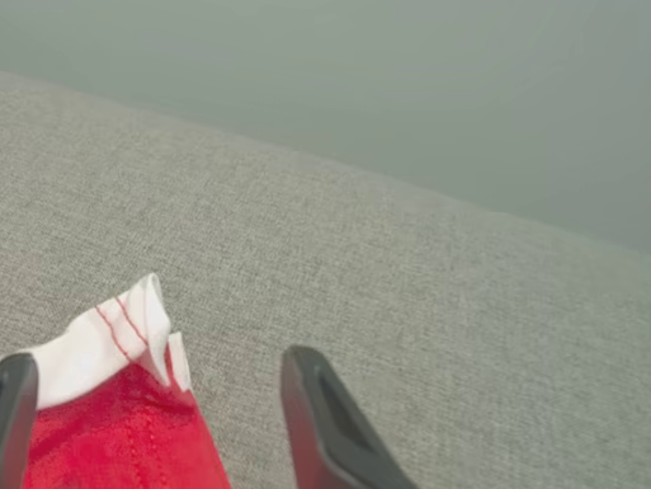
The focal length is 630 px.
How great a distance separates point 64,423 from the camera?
0.14m

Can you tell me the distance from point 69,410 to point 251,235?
8.6 centimetres

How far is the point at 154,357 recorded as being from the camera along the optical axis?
154mm

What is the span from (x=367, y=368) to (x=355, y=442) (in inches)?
3.47

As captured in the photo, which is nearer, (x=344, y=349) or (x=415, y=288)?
(x=344, y=349)

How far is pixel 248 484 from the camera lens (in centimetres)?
14.0

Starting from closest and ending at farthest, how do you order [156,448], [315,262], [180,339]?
1. [156,448]
2. [180,339]
3. [315,262]

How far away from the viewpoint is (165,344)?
6.28 inches

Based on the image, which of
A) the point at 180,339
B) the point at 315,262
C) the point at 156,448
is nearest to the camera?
the point at 156,448

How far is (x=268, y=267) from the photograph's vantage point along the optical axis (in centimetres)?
19.5

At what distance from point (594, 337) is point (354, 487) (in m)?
0.15

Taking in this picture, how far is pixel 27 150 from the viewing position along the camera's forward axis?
0.22 meters

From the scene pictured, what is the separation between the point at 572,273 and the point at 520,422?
0.07 meters

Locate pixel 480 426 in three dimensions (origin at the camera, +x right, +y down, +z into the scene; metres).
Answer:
(0.038, 0.046, 0.169)

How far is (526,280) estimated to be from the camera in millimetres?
219

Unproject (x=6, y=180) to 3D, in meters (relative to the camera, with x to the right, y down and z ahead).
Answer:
(-0.108, -0.023, 0.199)

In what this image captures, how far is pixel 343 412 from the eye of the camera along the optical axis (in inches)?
3.58

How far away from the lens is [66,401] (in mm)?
142

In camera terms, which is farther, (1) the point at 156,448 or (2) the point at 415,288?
(2) the point at 415,288

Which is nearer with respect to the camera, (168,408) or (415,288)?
(168,408)

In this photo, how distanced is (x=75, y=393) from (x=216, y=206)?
3.52 inches

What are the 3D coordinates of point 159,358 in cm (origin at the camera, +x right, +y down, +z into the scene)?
(-4.2, 2.9, 15.5)

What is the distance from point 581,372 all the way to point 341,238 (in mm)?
77
